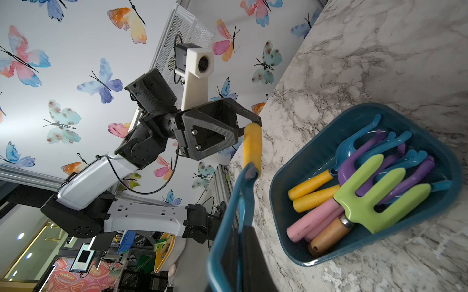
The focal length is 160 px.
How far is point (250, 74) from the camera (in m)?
0.66
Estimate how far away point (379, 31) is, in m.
0.34
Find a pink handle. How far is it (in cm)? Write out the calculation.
Pixel: (304, 225)
Edge pixels: (289, 237), (336, 201)
Span in the image = sqrt((336 - 289)^2 + (237 - 201)^2) = 59 px
Actual span: about 9.9 cm
Distance from the camera = focal length * actual span / span in the image = 160 * 9.9 / 59 = 26.8 cm
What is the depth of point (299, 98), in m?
0.48
